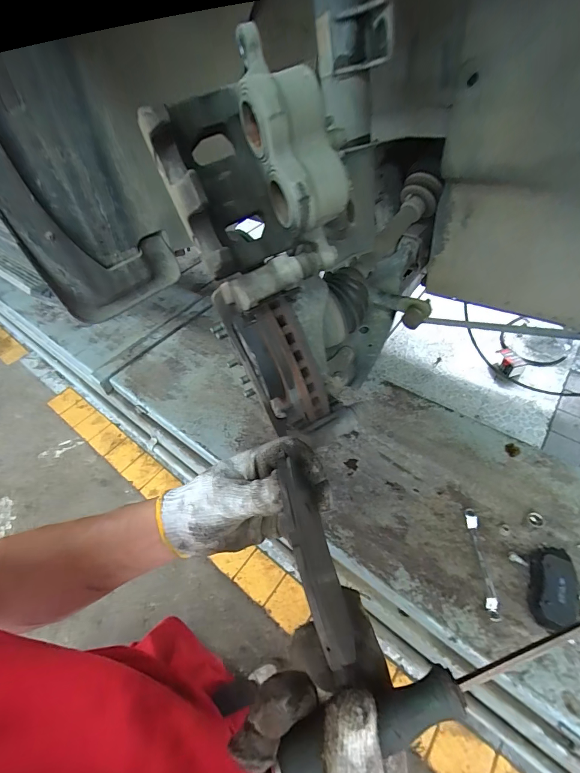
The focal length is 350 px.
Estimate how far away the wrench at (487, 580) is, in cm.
66.1
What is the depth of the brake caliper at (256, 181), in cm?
32.2
